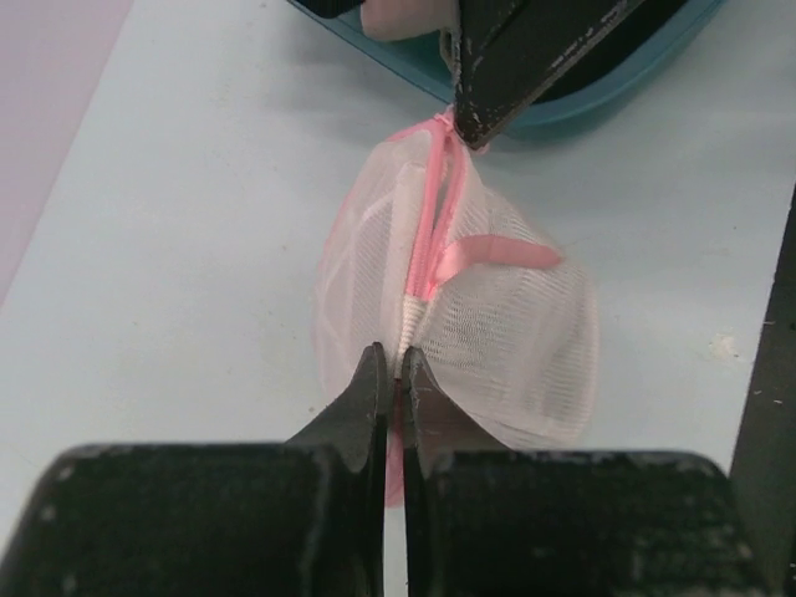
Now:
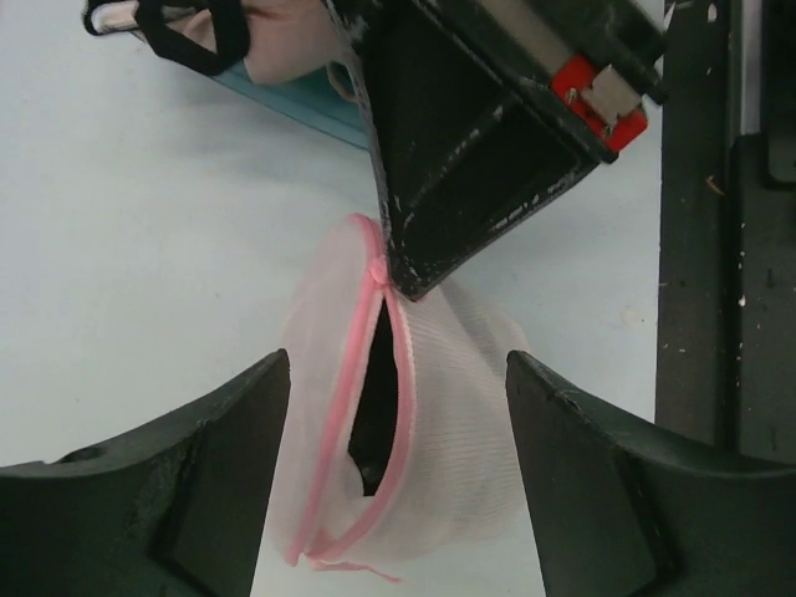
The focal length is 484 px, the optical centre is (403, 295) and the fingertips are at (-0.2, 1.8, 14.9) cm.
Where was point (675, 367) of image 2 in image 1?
[766, 418]
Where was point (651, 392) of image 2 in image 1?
[732, 439]
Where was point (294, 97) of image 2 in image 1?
[401, 55]
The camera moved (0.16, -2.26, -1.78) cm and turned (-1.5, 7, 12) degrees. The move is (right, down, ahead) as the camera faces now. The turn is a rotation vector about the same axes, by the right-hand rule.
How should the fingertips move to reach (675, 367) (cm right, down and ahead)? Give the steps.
In image 1: (766, 418)
Lens distortion: small
Corrected for the turn = (766, 418) rotated by (1.5, -7, -12) degrees = (694, 330)
Disparity in y = 330 − 367 = -37 px
Pixels from centre = 330 − 295 = 35 px
Depth = (focal length × move down − pixels from centre × move ahead) / disparity = (484 × (-2.26) − 35 × (-1.78)) / (-37) = (-1093.84 − (-62.3)) / (-37) = -1031.54 / (-37) = 27.9 cm
Right of the camera ≈ 15.9 cm
Down from the camera ≈ 4.2 cm
Offset = (right, down, depth) − fingertips = (15.9, 4.2, 27.9) − (-0.2, 1.8, 14.9) = (16.1, 2.4, 13.0) cm
Between the fingers? no
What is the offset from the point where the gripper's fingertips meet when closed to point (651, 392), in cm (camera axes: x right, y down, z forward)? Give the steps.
In image 1: (732, 439)
Lens distortion: small
Corrected for the turn = (732, 439) rotated by (1.5, -7, -12) degrees = (670, 356)
Disparity in y = 356 − 392 = -36 px
Pixels from centre = 356 − 295 = 61 px
Depth = (focal length × move down − pixels from centre × move ahead) / disparity = (484 × (-2.26) − 61 × (-1.78)) / (-36) = (-1093.84 − (-108.58)) / (-36) = -985.26 / (-36) = 27.4 cm
Right of the camera ≈ 14.2 cm
Down from the camera ≈ 5.5 cm
Offset = (right, down, depth) − fingertips = (14.2, 5.5, 27.4) − (-0.2, 1.8, 14.9) = (14.4, 3.7, 12.5) cm
Between the fingers? no
